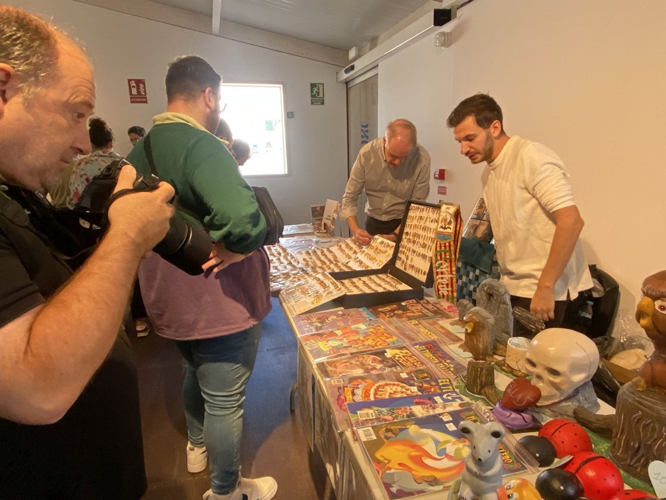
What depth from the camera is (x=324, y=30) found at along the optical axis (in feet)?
14.4

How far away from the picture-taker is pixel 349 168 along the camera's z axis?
18.1 feet

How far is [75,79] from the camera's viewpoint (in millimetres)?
578

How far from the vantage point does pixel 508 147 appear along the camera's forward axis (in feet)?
4.70

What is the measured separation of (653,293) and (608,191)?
4.53 feet

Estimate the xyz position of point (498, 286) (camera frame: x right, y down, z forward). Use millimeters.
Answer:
(456, 100, 1076)

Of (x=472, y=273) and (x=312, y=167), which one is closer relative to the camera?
(x=472, y=273)

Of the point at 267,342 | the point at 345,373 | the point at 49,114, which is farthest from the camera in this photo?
the point at 267,342

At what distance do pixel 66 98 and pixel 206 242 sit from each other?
384 mm

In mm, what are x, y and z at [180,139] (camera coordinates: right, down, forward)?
(-395, -286, 1012)

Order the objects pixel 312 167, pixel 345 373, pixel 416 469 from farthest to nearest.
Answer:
pixel 312 167 → pixel 345 373 → pixel 416 469

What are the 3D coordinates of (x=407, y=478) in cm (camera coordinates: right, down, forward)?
(12, 38, 65)

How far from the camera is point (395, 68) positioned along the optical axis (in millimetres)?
3672

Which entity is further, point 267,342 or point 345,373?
point 267,342

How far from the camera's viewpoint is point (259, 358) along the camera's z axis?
8.74 ft

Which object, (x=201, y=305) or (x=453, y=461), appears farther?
(x=201, y=305)

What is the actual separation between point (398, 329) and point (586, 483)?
2.10 ft

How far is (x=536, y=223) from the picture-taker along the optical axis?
140 centimetres

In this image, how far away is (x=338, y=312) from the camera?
137 cm

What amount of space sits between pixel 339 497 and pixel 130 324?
2727 mm

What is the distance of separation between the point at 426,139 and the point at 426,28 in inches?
32.2

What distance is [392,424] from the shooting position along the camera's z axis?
76 cm

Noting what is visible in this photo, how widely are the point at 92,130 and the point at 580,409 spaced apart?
117 inches
